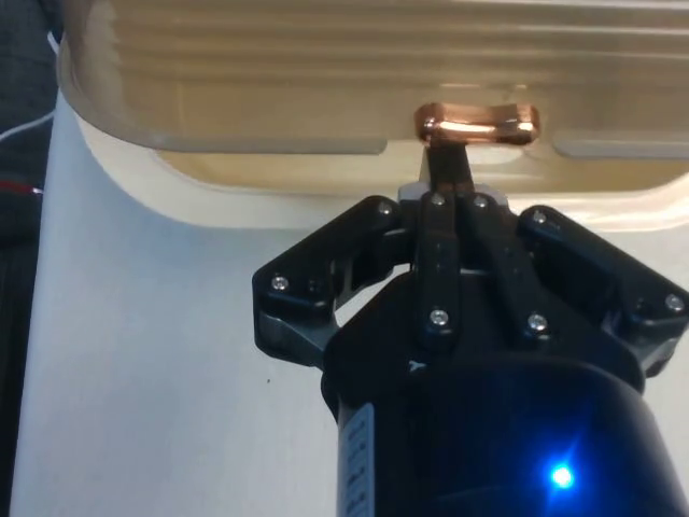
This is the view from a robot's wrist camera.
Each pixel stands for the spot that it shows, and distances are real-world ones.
Measured point to point, pixel 108,214 and pixel 72,271 are 5 centimeters apart.
Looking at pixel 28,17 and pixel 72,271, the one further back is pixel 28,17.
Seen from the camera, pixel 225,419 lies at a depth of 50 centimeters.
The picture puts pixel 136,340 at a depth of 49 centimeters.
